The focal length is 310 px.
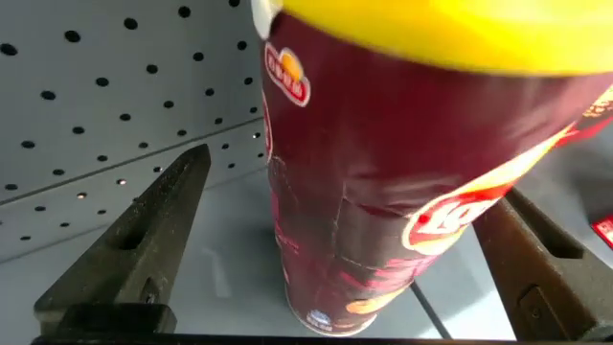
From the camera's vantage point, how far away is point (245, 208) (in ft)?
0.746

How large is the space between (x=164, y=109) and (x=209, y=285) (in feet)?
0.361

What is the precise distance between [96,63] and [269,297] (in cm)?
15.6

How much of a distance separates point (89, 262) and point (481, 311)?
20.0 cm

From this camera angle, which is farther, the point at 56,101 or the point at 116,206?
the point at 116,206

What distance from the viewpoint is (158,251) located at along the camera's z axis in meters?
0.083

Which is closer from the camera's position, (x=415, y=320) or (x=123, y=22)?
(x=123, y=22)

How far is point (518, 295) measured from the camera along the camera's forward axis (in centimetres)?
8.6

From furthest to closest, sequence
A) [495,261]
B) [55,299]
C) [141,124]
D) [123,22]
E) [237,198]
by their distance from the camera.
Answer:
[237,198] → [141,124] → [123,22] → [495,261] → [55,299]

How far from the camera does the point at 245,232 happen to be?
8.60 inches

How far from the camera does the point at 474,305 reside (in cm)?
18.8

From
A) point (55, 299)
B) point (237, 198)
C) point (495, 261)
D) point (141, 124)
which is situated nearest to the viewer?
point (55, 299)

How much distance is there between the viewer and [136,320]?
65 mm

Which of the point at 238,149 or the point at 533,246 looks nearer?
the point at 533,246

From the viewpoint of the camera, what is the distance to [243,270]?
0.205 metres

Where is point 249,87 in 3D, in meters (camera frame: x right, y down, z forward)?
(-0.035, -0.057, 0.202)

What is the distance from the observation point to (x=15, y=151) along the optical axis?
0.539 ft

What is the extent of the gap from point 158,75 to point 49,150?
0.242 ft

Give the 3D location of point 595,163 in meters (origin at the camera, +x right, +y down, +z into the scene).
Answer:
(0.236, -0.011, 0.257)

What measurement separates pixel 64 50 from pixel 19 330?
0.532ft

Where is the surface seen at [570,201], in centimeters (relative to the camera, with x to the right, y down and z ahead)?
(19.6, 1.8, 23.3)

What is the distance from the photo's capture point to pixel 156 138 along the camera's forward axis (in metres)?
0.200
